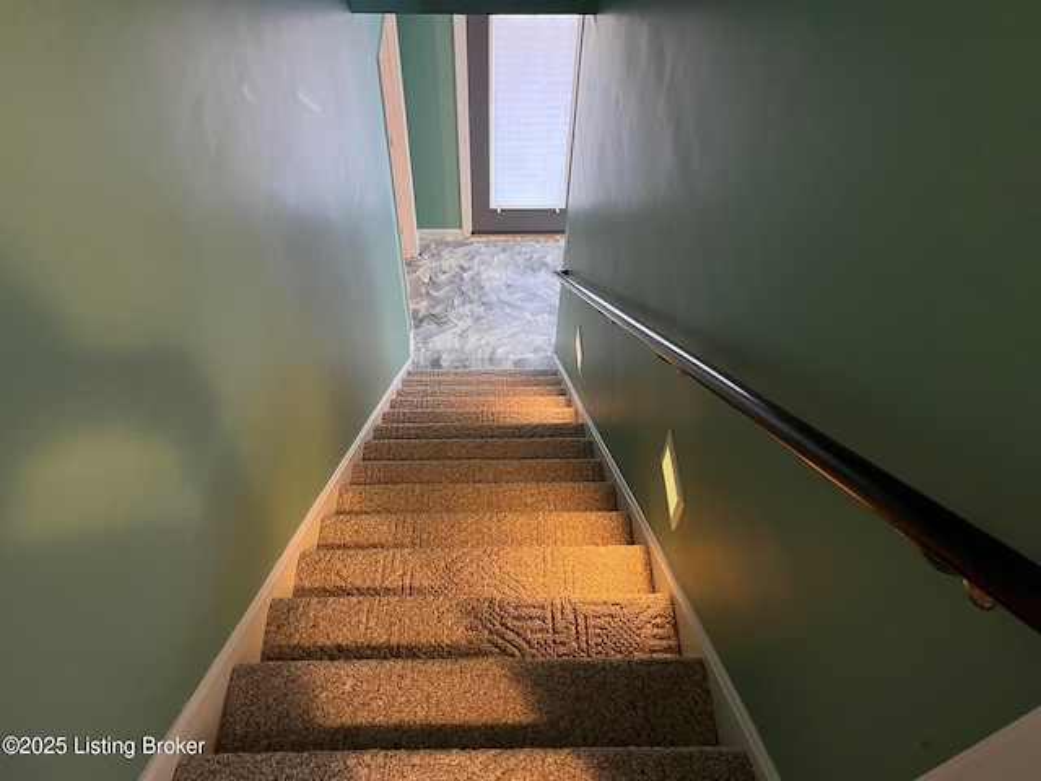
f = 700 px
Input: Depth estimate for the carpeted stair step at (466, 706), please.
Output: It's roughly 126 centimeters from the lens.
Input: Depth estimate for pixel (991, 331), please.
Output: It's roughly 93 centimeters from the lens.
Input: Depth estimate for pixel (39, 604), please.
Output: It's roughly 106 centimeters from the lens.
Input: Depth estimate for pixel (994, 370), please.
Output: It's roughly 93 centimeters from the lens.
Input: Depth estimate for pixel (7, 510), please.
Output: It's roughly 103 centimeters from the lens.
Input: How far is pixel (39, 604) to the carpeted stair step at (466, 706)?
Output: Looks like 70 centimeters.
